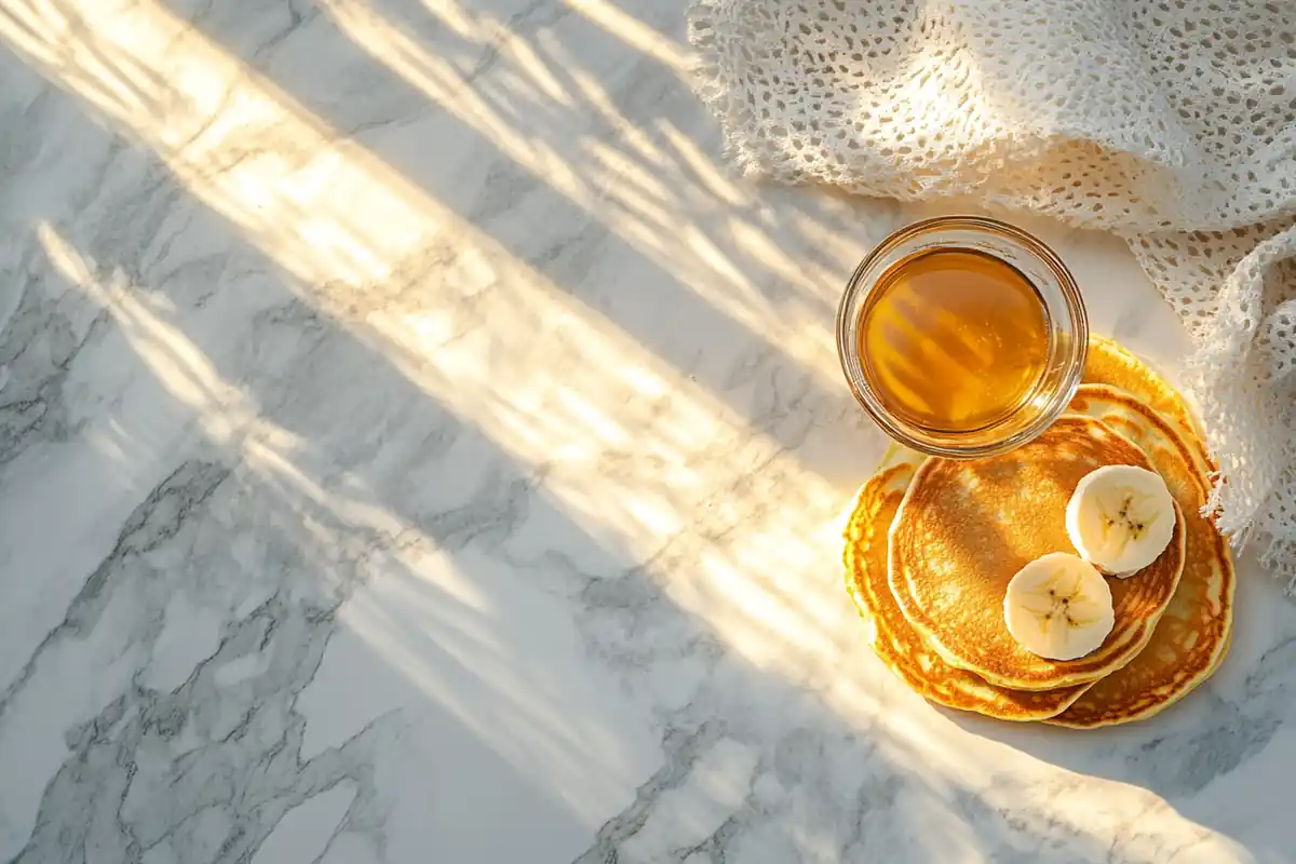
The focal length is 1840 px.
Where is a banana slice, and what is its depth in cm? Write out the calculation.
Pixel: (1058, 606)
Edge pixels: (1006, 592), (1115, 623)
Apparent size = sqrt((1115 - 1006)^2 + (623 - 592)^2) = 113 px
Real size: about 3.4 cm
Distance = focal length * real size / apparent size = 1840 * 3.4 / 113 = 55.4 cm
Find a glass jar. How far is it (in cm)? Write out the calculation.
Pixel: (1055, 328)
Edge pixels: (866, 258), (1068, 401)
Apparent size = sqrt((1068 - 866)^2 + (401 - 258)^2) = 247 px
Real size: about 7.5 cm
Distance = focal length * real size / apparent size = 1840 * 7.5 / 247 = 55.9 cm
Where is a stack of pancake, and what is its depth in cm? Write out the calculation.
Pixel: (1015, 521)
Edge pixels: (863, 615), (1210, 521)
Apparent size = sqrt((1210 - 863)^2 + (615 - 521)^2) = 360 px
Real size: about 10.9 cm
Distance = focal length * real size / apparent size = 1840 * 10.9 / 360 = 55.7 cm
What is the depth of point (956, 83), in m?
0.564
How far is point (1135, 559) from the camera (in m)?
0.544
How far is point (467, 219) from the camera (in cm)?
59.2
